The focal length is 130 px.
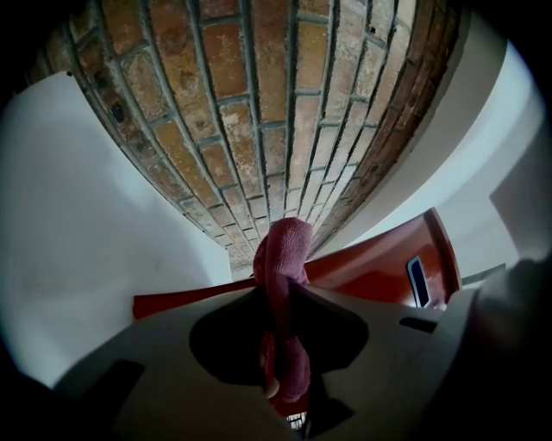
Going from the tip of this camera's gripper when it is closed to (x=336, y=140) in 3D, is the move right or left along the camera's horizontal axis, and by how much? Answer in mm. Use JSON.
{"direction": "right", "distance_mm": 127}

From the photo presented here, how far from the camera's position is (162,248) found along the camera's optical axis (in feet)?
0.705

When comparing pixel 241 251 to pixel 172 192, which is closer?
pixel 172 192

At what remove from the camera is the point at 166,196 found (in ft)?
0.812

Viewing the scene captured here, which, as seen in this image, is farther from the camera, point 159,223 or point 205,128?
point 159,223

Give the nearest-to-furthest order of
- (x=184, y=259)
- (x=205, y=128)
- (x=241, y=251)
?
(x=205, y=128), (x=184, y=259), (x=241, y=251)

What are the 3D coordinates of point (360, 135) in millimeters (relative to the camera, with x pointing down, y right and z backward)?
(-203, 196, -237)

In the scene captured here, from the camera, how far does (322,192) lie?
16.28 inches

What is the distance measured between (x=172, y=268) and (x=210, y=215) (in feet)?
0.599

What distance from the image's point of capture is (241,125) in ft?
0.577

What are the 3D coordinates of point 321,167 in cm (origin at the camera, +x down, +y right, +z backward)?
(-14.2, 11.8, -31.0)

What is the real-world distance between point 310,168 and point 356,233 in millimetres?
489

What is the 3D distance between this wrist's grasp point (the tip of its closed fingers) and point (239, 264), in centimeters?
101.7

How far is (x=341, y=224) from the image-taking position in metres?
0.764

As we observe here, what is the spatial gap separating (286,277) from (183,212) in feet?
1.145

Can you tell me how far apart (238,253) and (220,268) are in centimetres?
24.7

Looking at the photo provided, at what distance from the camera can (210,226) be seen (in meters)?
0.417

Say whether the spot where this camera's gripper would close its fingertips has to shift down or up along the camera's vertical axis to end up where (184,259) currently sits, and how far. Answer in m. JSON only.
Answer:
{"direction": "down", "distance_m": 0.041}

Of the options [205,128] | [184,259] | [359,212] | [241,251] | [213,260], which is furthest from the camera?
[241,251]

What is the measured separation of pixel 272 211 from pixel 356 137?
322 mm

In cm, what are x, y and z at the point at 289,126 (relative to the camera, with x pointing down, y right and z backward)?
(-17.0, 2.4, -19.7)

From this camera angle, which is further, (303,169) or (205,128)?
(303,169)

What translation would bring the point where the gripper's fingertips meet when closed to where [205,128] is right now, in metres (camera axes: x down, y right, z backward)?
(-0.200, -0.117, -0.052)

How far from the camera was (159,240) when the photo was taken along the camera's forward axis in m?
0.210

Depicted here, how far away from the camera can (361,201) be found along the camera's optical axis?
1.807 feet

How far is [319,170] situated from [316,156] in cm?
4.9

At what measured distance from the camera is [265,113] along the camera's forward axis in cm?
16.8
